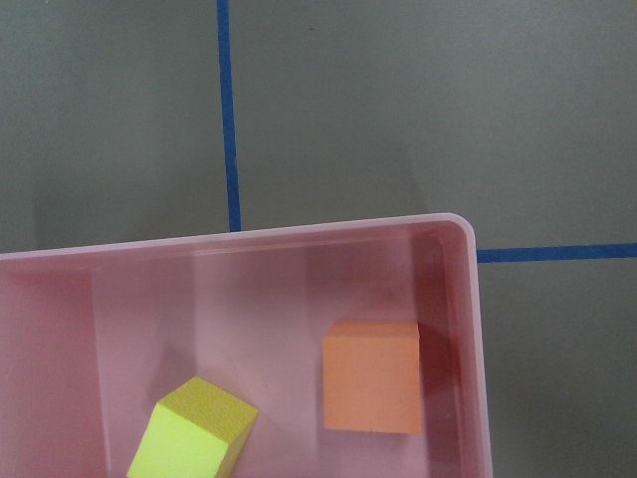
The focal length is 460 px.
**Question:** The point at (374, 227) further away than the point at (554, 52)?
**Answer:** No.

**Question:** Please tell me the depth of the point at (468, 139) as seen from the camera. Round it.
**Answer:** 34 centimeters.

**Question:** which of the point at (216, 47) and the point at (229, 448) does the camera see from farther away
**Answer:** The point at (216, 47).

**Question:** Is it the point at (166, 200) or the point at (620, 75) that's closer to the camera?
**Answer:** The point at (620, 75).

